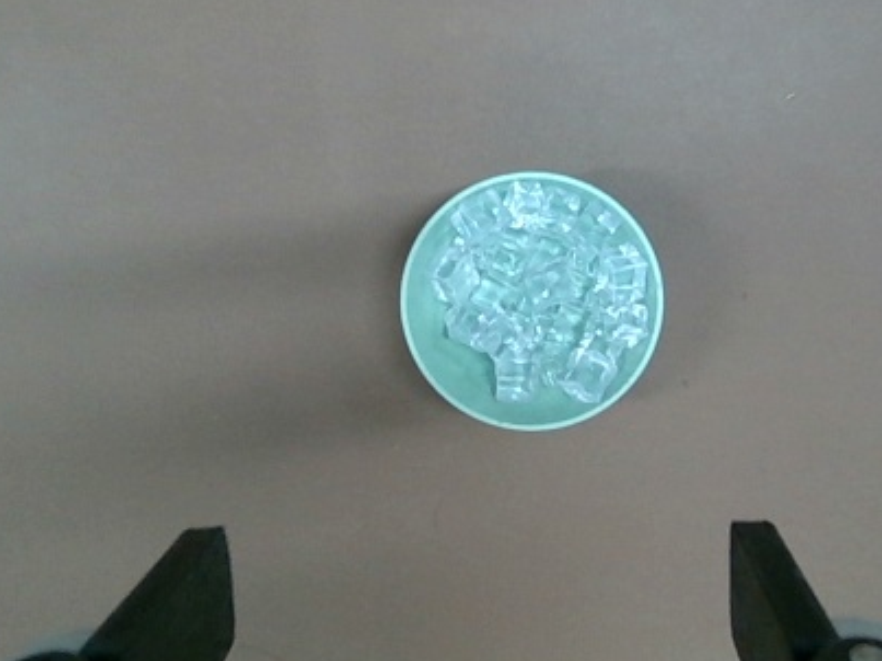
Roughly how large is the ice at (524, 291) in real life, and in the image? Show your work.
Real size ~ 10.9 cm
Edge pixels: (434, 289), (644, 295)
Apparent size = sqrt((644 - 434)**2 + (295 - 289)**2) = 210 px
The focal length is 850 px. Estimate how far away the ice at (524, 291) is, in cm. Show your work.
Depth = focal length * real size / apparent size = 850 * 10.9 / 210 = 44.1 cm
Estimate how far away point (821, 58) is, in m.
0.463
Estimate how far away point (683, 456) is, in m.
0.489
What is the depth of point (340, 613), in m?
0.503
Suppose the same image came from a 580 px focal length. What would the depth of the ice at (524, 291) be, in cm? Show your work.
Depth = focal length * real size / apparent size = 580 * 10.9 / 210 = 30.1 cm
